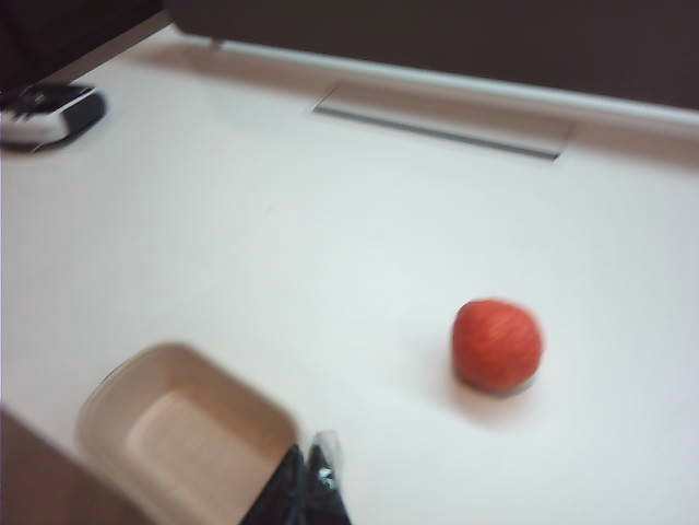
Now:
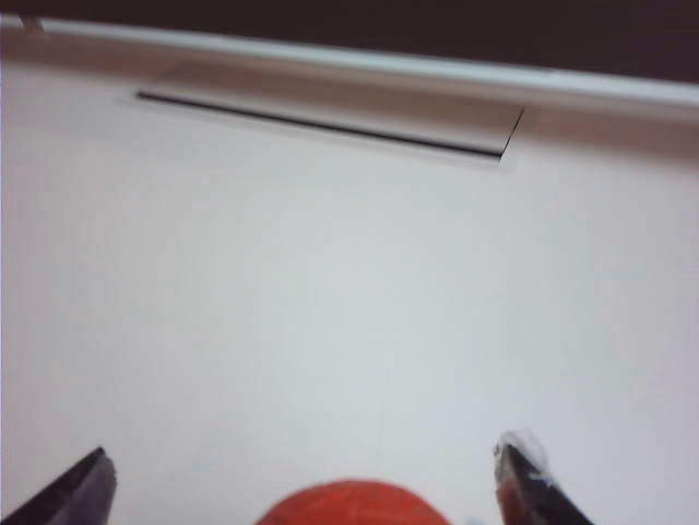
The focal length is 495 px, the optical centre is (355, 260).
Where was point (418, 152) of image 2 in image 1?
[504, 155]
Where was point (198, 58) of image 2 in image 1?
[345, 77]
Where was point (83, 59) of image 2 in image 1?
[264, 77]
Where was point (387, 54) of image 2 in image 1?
[483, 82]
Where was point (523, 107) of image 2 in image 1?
[575, 122]
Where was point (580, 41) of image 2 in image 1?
[614, 83]
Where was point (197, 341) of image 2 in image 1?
[394, 260]
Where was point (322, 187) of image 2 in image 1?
[446, 178]
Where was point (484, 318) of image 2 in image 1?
[540, 253]
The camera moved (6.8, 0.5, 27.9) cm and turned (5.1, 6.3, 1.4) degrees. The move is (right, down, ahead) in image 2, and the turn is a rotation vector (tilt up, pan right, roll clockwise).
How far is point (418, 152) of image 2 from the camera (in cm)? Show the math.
Same point in image 1: (504, 155)
Lens distortion: small
Corrected for the turn = (504, 155) rotated by (-5.1, -6.3, -1.4) degrees = (443, 200)
Disparity in y = 200 − 152 = 48 px
Pixels from centre = 200 − 260 = -60 px
Depth = (focal length × move down − pixels from centre × move ahead) ÷ disparity = (495 × 0.5 − (-60) × 27.9) ÷ 48 = (247.5 − (-1674)) ÷ 48 = 1921.5 ÷ 48 = 40.0 cm
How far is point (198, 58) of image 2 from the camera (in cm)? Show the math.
Same point in image 1: (345, 77)
Lens distortion: small
Corrected for the turn = (345, 77) rotated by (-5.1, -6.3, -1.4) degrees = (287, 125)
Disparity in x = 287 − 198 = 89 px
Pixels from centre = 287 − 355 = -68 px
Depth = (focal length × move right − pixels from centre × move ahead) ÷ disparity = (495 × 6.8 − (-68) × 27.9) ÷ 89 = (3366 − (-1897.2)) ÷ 89 = 5263.2 ÷ 89 = 59.1 cm
